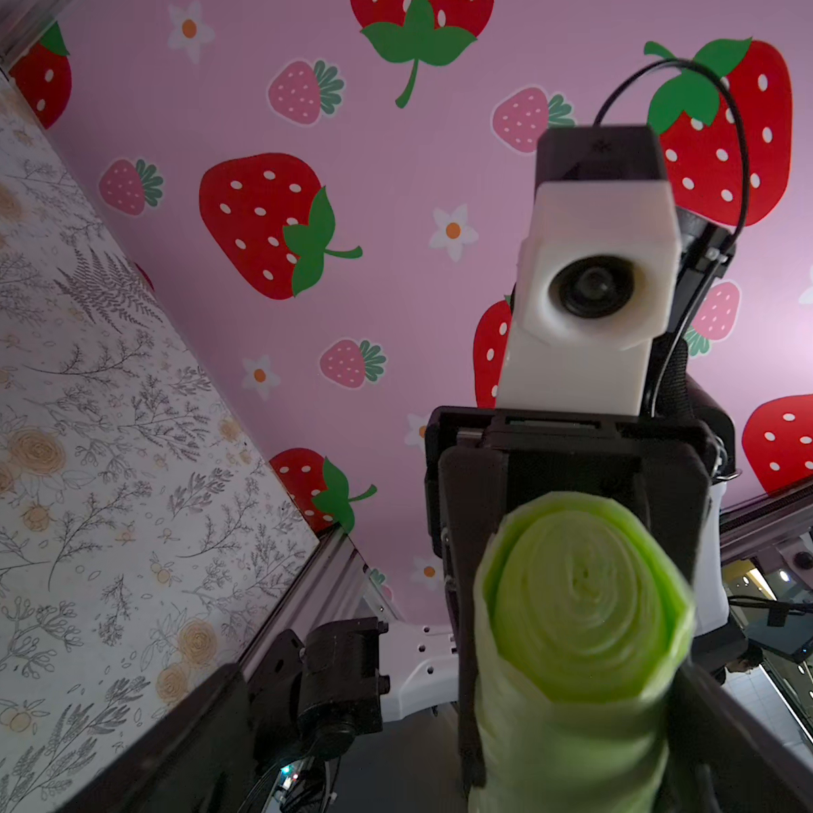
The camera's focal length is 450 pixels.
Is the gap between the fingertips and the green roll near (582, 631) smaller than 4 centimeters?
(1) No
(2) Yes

(2)

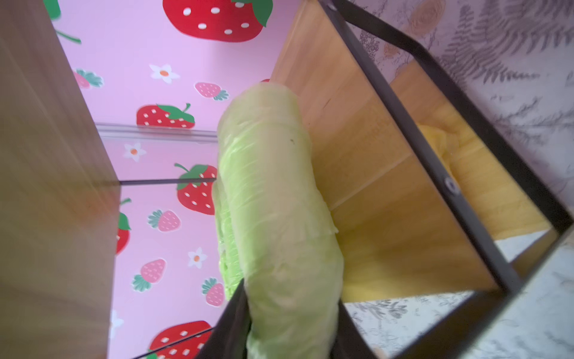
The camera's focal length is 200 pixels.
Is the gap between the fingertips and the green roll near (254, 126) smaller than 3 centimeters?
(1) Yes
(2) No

(2)

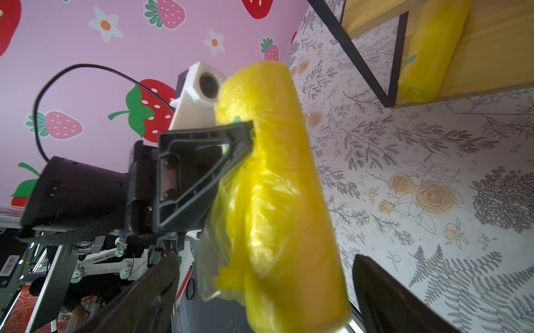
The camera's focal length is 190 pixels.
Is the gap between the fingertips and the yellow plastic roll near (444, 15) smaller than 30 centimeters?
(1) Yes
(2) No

(2)

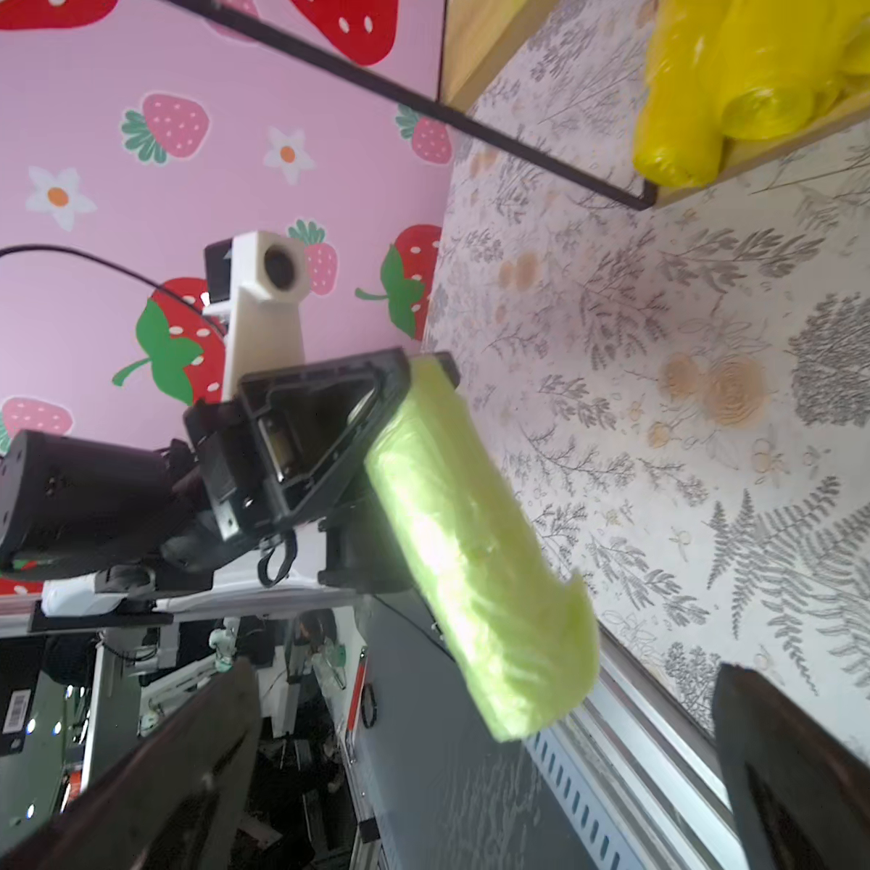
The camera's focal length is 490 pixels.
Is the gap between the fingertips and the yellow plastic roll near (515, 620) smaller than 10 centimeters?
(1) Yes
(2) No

(1)

